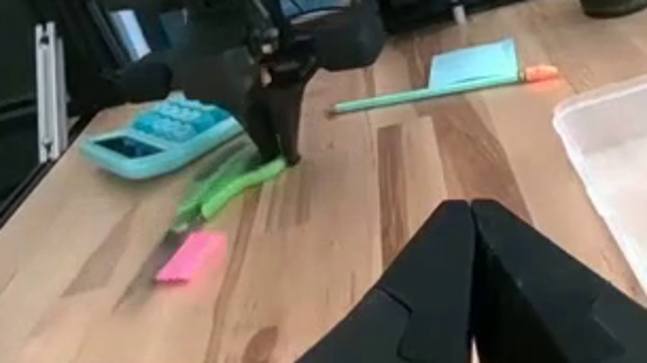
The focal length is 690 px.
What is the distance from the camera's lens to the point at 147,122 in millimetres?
646

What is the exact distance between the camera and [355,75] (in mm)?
659

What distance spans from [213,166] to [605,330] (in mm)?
524

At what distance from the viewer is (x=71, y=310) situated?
449mm

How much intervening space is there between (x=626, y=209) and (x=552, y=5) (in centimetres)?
36.9

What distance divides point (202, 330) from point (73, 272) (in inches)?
5.66

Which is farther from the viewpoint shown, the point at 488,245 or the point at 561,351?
the point at 488,245

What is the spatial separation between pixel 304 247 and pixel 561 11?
0.390 metres

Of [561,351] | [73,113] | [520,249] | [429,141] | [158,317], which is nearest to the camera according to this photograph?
[561,351]

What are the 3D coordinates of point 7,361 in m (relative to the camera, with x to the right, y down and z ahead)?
(-0.177, 0.100, 0.424)

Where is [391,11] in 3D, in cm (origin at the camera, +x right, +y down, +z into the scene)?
(7.4, -18.4, 72.9)

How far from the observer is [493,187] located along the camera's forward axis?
0.422m

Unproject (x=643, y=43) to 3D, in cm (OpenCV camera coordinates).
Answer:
(26.5, -11.3, 53.4)

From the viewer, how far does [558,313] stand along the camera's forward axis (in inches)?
2.68

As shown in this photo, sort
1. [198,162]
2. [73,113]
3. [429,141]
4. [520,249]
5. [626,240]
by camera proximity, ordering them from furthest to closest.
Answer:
[73,113] > [198,162] > [429,141] > [626,240] > [520,249]

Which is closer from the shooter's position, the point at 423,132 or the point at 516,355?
the point at 516,355

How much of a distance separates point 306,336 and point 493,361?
279 mm

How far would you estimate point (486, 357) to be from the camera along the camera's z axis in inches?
3.55

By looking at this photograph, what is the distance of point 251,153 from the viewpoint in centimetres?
55.9

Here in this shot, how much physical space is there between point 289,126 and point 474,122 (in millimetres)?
137

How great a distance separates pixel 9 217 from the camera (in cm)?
60.3

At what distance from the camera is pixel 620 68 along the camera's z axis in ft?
1.659

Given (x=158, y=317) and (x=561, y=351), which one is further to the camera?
(x=158, y=317)
